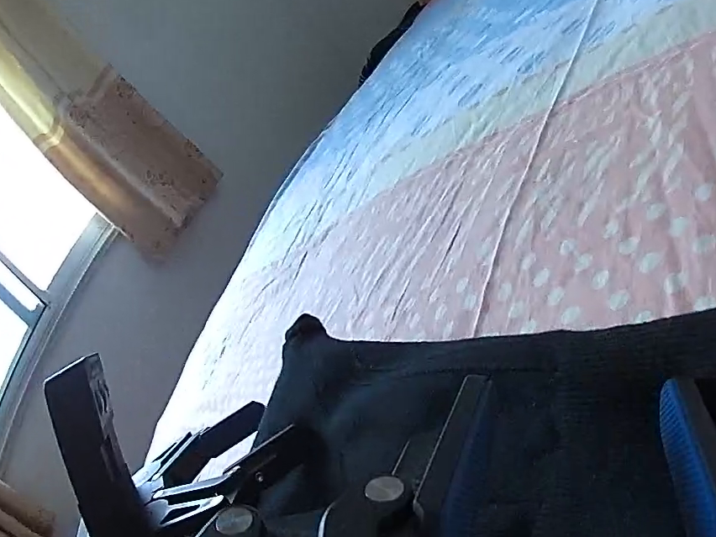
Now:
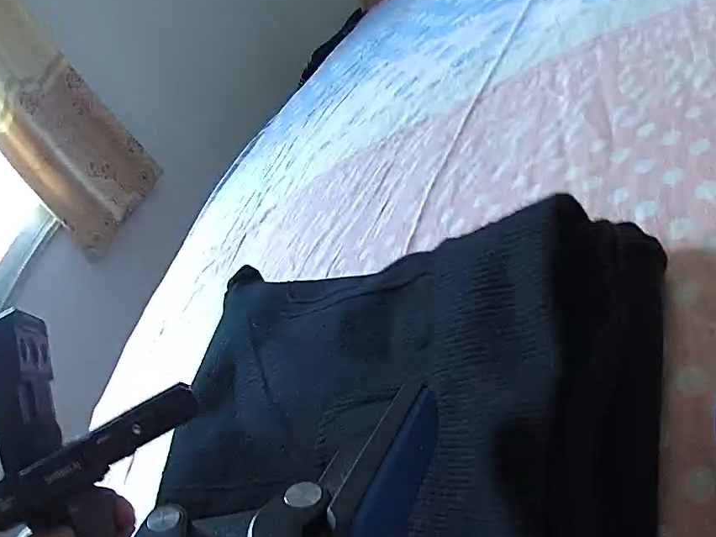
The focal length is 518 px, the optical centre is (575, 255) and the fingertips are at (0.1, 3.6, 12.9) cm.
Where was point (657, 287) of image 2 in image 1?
out of view
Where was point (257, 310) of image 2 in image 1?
[322, 373]
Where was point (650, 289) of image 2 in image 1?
out of view
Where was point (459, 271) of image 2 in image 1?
[574, 372]
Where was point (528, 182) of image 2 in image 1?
[623, 232]
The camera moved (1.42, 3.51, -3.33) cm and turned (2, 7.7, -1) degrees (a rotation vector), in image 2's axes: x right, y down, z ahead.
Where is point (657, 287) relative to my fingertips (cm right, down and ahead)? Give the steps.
Same point in image 1: out of view, so can't triangulate
Depth ~ 15.4 cm
Right of the camera = (x - centre x) * depth / focal length = (657 - 575) * 15.4 / 518 = 2.4 cm
Down from the camera = (y - centre y) * depth / focal length = (287 - 255) * 15.4 / 518 = 1.0 cm
From the fingertips = (right, down, depth) - fingertips = (2.4, 1.0, 15.4) - (0.1, 3.6, 12.9) = (2.3, -2.6, 2.5) cm
Would the fingertips close on that exact spot? no
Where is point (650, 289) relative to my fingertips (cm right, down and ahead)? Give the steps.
Same point in image 1: out of view, so can't triangulate
Depth ~ 15.2 cm
Right of the camera = (x - centre x) * depth / focal length = (650 - 575) * 15.2 / 518 = 2.2 cm
Down from the camera = (y - centre y) * depth / focal length = (289 - 255) * 15.2 / 518 = 1.0 cm
From the fingertips = (right, down, depth) - fingertips = (2.2, 1.0, 15.2) - (0.1, 3.6, 12.9) = (2.1, -2.6, 2.3) cm
Would the fingertips close on that exact spot? no
